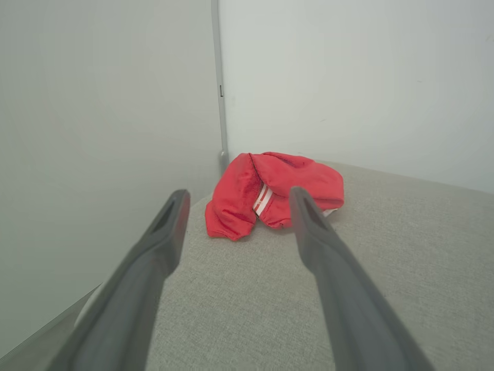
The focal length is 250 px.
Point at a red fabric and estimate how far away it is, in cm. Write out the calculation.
Location: (279, 170)
Endpoints: (261, 153), (280, 228)
Apparent size = sqrt((280 - 261)^2 + (228 - 153)^2) = 77 px
True size: about 10.7 cm
Distance = focal length * true size / apparent size = 250 * 10.7 / 77 = 34.7 cm
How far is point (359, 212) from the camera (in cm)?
36.7
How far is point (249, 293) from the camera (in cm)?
26.4
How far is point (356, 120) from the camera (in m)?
0.670
